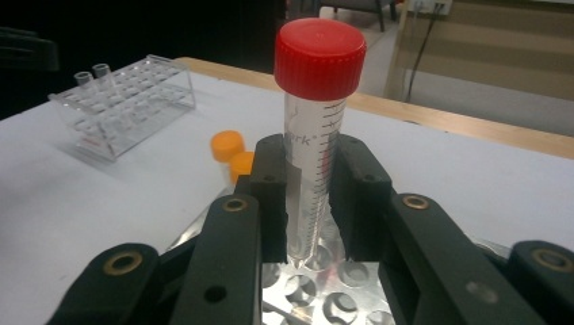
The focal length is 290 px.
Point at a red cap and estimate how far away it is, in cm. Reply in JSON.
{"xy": [320, 45], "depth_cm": 6.4}
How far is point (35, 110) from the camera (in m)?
0.464
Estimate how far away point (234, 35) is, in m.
1.392
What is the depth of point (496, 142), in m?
0.429
